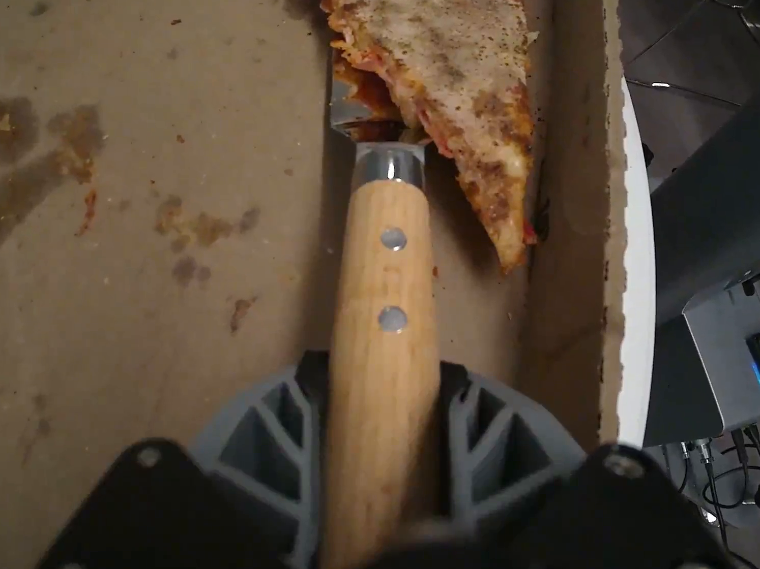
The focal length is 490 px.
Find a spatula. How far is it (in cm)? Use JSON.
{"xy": [384, 368], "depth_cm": 10.5}
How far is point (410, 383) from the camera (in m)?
0.104
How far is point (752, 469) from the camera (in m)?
0.699
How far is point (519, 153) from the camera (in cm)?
16.2
